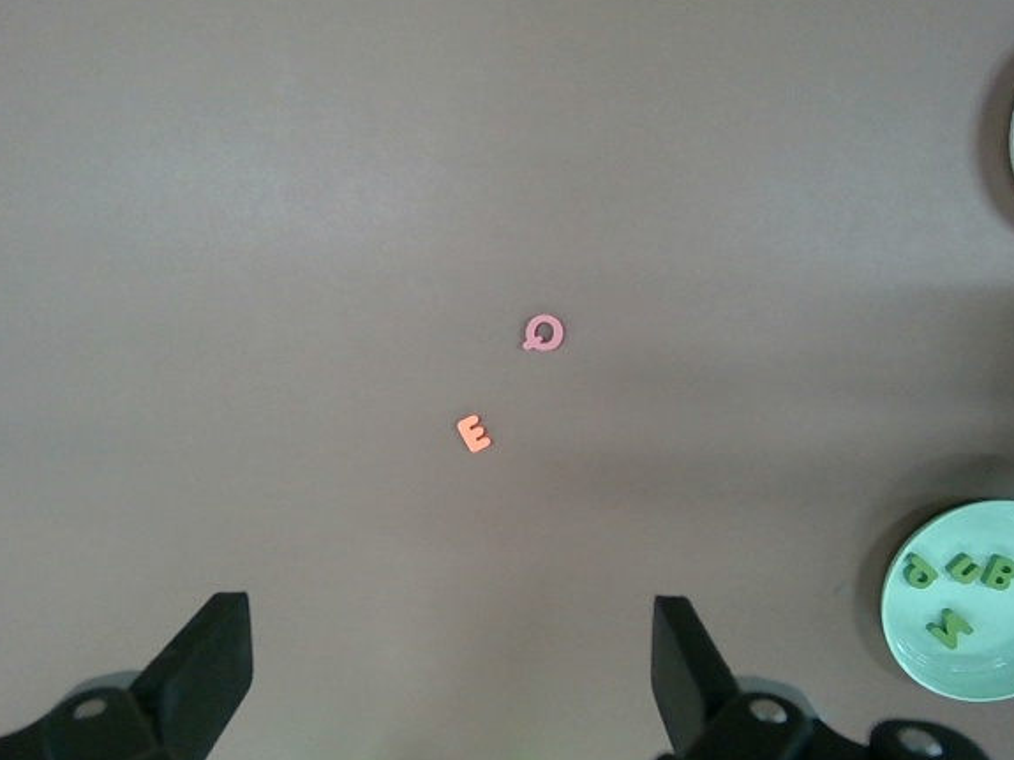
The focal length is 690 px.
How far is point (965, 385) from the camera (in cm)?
62.0
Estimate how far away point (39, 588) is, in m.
0.66
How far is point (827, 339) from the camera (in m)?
0.61
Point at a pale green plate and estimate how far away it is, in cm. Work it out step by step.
Pixel: (1000, 660)
Endpoints: (967, 505), (967, 699)
Span in pixels = 699 - 505 = 194 px
Physical span ~ 18.8 cm
Depth = focal length * physical span / span in pixels = 690 * 18.8 / 194 = 66.9 cm
